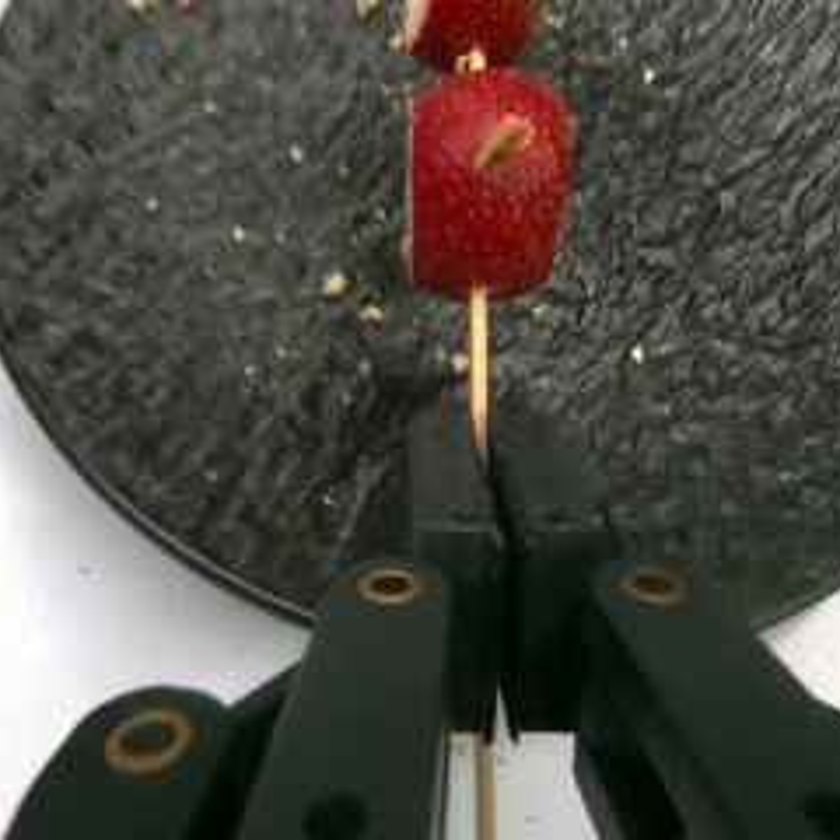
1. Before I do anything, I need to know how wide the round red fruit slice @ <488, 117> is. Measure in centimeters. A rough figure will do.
2 centimeters
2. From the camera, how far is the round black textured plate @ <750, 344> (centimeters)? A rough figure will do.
15 centimeters
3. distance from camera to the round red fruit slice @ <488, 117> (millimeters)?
92 millimeters
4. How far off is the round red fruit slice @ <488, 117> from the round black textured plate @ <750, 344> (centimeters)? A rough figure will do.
9 centimeters
